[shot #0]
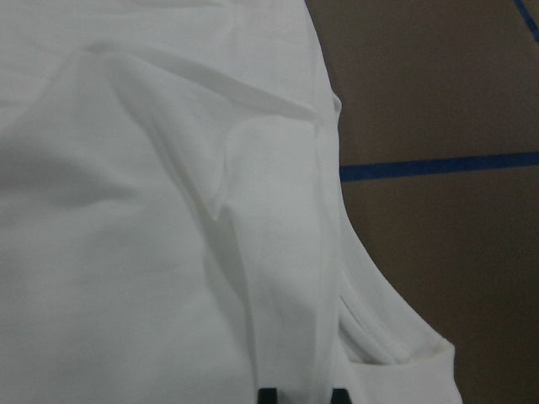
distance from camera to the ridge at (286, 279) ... 17.0cm.
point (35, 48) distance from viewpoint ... 19.9cm.
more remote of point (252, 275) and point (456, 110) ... Point (456, 110).
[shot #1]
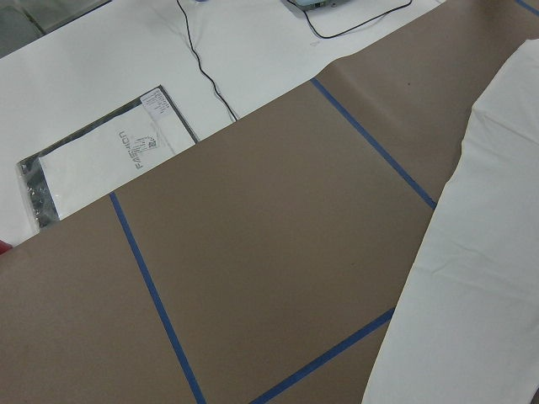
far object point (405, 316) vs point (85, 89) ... Point (85, 89).
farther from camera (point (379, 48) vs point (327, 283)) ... Point (379, 48).
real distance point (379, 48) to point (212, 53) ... 40.4cm.
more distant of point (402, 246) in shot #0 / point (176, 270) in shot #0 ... Point (402, 246) in shot #0.
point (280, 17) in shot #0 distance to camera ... 25.8cm.
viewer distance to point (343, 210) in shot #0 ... 20.7cm.
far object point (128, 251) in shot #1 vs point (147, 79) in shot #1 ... Point (147, 79) in shot #1.
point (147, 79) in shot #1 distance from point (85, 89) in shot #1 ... 15.5cm.
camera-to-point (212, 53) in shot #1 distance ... 92.6cm.
